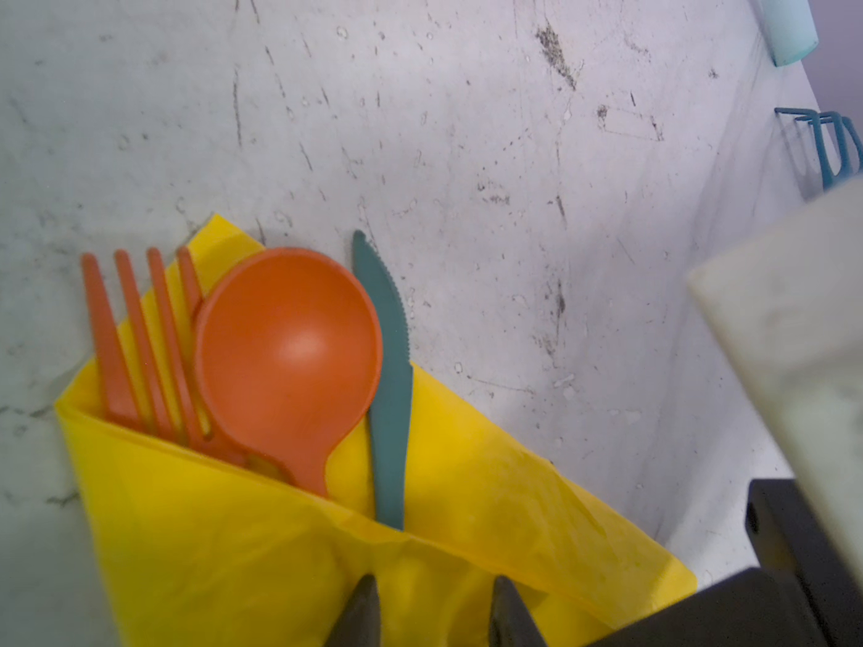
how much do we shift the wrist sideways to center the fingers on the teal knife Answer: left by 0.012m
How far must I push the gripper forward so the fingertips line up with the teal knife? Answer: 0.033m
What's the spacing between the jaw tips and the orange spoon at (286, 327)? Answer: 0.068m
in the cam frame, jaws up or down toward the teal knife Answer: up
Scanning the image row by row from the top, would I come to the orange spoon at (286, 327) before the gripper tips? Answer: yes
